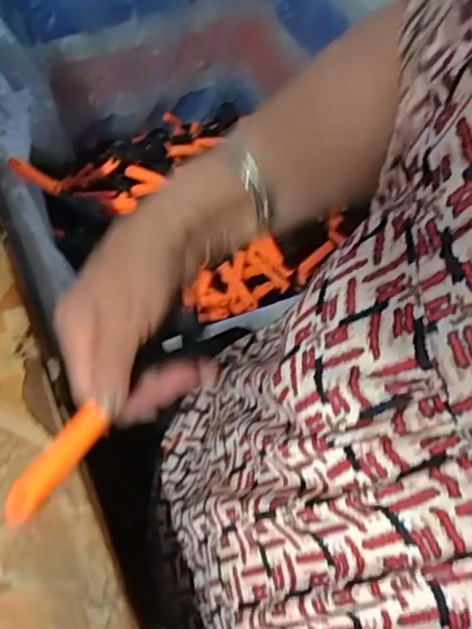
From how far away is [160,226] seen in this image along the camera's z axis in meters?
0.329

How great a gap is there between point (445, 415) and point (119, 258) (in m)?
0.195

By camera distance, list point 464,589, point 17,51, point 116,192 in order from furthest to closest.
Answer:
point 17,51 → point 116,192 → point 464,589

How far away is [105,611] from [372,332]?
0.187 meters

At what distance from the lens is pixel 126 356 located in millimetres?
319

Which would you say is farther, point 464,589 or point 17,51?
point 17,51

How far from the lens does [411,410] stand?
19.8cm

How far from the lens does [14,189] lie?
67.6 centimetres

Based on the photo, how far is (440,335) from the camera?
19.6 centimetres

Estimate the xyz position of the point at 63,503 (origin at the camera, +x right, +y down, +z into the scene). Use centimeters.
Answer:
(-9.6, 10.5, 29.3)

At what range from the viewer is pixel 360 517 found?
21.4cm

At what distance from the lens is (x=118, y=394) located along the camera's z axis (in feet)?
1.038

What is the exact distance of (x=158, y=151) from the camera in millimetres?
921

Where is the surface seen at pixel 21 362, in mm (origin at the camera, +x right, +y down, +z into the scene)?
(-134, 29, 332)

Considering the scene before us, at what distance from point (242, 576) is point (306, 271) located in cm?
63.1

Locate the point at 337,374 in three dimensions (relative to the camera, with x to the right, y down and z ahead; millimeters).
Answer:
(35, 24, 223)

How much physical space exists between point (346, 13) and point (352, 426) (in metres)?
1.149

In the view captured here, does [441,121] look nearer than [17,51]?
Yes

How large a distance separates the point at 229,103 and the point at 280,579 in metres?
1.258

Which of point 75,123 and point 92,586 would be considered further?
point 75,123

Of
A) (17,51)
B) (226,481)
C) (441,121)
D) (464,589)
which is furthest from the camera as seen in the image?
(17,51)

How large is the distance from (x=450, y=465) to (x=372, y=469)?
3.0 cm

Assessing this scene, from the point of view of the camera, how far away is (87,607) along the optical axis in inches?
10.39
